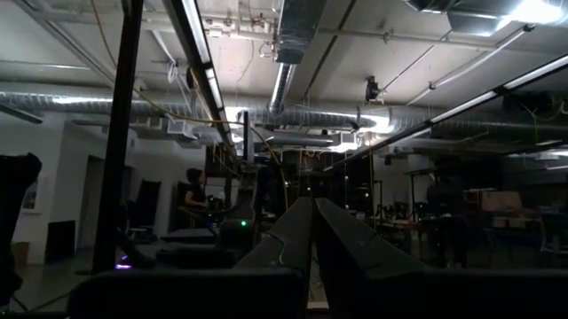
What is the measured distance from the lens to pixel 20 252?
417.2 centimetres

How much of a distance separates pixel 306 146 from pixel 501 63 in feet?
10.53

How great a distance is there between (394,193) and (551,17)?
138.05 inches

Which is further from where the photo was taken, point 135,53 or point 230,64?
point 230,64

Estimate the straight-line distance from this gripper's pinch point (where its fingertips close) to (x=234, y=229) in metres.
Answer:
0.48

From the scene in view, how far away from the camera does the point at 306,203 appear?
9.8cm

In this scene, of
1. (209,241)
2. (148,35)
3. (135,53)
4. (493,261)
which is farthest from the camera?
(493,261)

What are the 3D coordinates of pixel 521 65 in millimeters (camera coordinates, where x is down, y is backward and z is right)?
(-1222, -3641, 2989)

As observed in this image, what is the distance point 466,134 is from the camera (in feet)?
16.16

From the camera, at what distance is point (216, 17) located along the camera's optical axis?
8.916 ft

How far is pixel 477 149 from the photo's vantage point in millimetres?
5272

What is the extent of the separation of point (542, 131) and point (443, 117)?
2.36m

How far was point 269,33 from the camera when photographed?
2.72 metres

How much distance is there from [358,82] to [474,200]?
2.77 m

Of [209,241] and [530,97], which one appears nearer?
[209,241]

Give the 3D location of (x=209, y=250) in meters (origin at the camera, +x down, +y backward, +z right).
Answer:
(0.318, -1.021, -0.273)

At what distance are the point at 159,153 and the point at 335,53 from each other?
3615 millimetres

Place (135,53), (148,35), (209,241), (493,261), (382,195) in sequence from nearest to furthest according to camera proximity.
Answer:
(135,53) < (209,241) < (148,35) < (493,261) < (382,195)

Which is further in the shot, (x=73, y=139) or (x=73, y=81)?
(x=73, y=139)

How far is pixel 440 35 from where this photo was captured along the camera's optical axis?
3231 mm

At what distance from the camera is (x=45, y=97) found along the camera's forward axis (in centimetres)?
414.6

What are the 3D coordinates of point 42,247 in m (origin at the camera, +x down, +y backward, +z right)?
(1.326, -4.353, -3.732)

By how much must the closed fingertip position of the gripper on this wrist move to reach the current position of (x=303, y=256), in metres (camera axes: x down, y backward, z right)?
(0.002, 0.046, -0.007)

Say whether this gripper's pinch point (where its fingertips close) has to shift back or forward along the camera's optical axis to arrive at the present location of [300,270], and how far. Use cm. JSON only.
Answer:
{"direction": "back", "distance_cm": 5.3}

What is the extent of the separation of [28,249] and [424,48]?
623.1 centimetres

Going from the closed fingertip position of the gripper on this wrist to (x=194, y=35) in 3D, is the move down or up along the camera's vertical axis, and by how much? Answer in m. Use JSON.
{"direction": "up", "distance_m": 0.896}

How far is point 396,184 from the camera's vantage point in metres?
5.38
